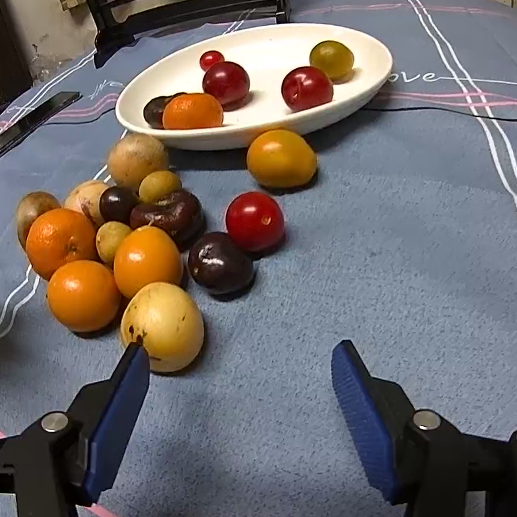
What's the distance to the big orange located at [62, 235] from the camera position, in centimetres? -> The big orange located at [62, 235] sits about 18.9cm away.
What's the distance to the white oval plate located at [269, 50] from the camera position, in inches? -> Its depth is about 14.9in.
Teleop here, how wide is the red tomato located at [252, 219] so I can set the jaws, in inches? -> Roughly 1.1in.
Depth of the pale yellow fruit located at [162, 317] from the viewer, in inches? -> It's roughly 5.5in from the lens.
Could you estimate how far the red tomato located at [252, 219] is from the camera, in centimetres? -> The depth is 17.9cm.
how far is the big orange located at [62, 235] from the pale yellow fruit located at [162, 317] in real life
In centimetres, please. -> I'd say 9.2cm.
